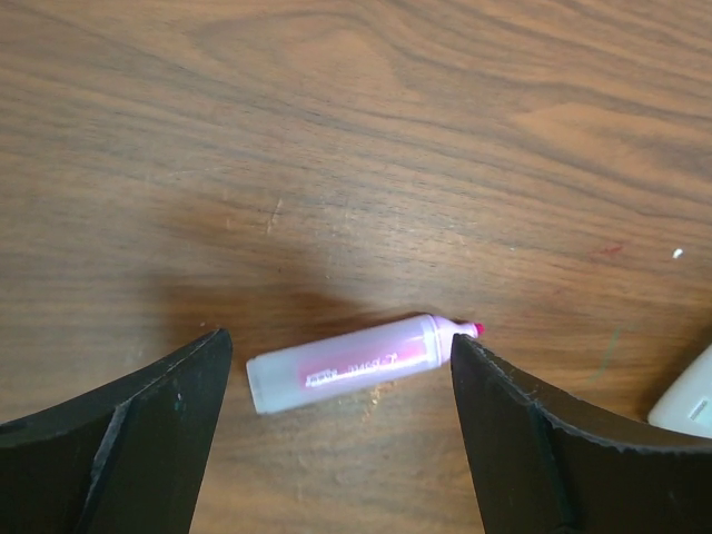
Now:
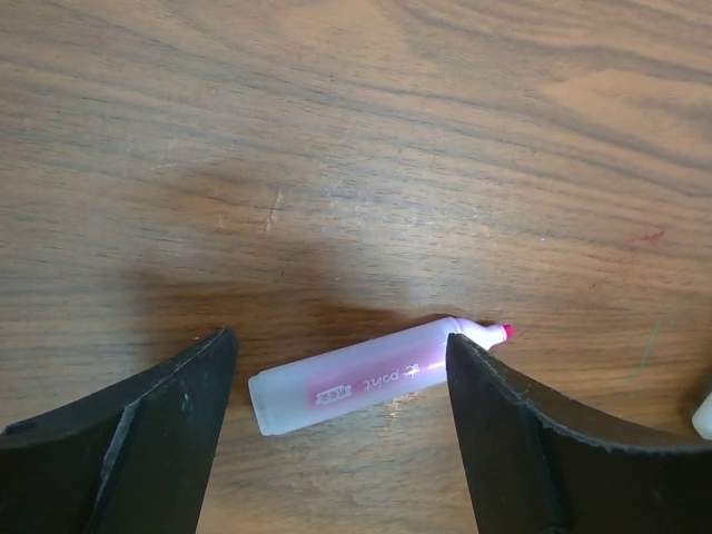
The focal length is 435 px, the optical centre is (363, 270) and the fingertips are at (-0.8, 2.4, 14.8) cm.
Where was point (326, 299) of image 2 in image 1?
[318, 294]
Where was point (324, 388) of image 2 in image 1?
[313, 372]
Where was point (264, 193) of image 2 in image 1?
[266, 199]
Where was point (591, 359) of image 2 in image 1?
[555, 360]
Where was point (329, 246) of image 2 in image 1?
[322, 247]
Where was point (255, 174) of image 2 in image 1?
[259, 182]
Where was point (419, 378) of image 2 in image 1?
[398, 368]
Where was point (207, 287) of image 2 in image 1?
[213, 279]
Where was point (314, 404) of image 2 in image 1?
[304, 385]
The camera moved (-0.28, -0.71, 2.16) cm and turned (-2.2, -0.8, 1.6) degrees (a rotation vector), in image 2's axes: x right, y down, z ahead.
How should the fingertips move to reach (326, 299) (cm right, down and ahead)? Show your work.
In image 1: (318, 294)
Lens distortion: small
Corrected for the turn = (318, 294) rotated by (2.2, 0.8, -1.6) degrees = (325, 278)
Shift in y = 278 − 299 = -21 px
Pixels from centre = 278 − 270 = 8 px
Depth = (focal length × move down − pixels from centre × move ahead) / shift = (435 × (-0.71) − 8 × 2.16) / (-21) = (-308.85 − 17.28) / (-21) = -326.13 / (-21) = 15.5 cm
Right of the camera = (x − centre x) × depth / focal length = (326 − 363) × 15.5 / 435 = -1.3 cm
Down from the camera = (y − centre y) × depth / focal length = (299 − 270) × 15.5 / 435 = 1.0 cm
Offset = (right, down, depth) − fingertips = (-1.3, 1.0, 15.5) − (-0.8, 2.4, 14.8) = (-0.5, -1.4, 0.7) cm
Between the fingers? maybe
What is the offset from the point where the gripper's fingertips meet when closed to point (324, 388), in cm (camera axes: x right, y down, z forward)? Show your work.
In image 1: (313, 372)
Lens distortion: small
Corrected for the turn = (313, 372) rotated by (2.2, 0.8, -1.6) degrees = (322, 356)
Shift in y = 356 − 388 = -32 px
Pixels from centre = 356 − 270 = 86 px
Depth = (focal length × move down − pixels from centre × move ahead) / shift = (435 × (-0.71) − 86 × 2.16) / (-32) = (-308.85 − 185.76) / (-32) = -494.61 / (-32) = 15.5 cm
Right of the camera = (x − centre x) × depth / focal length = (324 − 363) × 15.5 / 435 = -1.4 cm
Down from the camera = (y − centre y) × depth / focal length = (388 − 270) × 15.5 / 435 = 4.2 cm
Offset = (right, down, depth) − fingertips = (-1.4, 4.2, 15.5) − (-0.8, 2.4, 14.8) = (-0.6, 1.8, 0.7) cm
Between the fingers? maybe
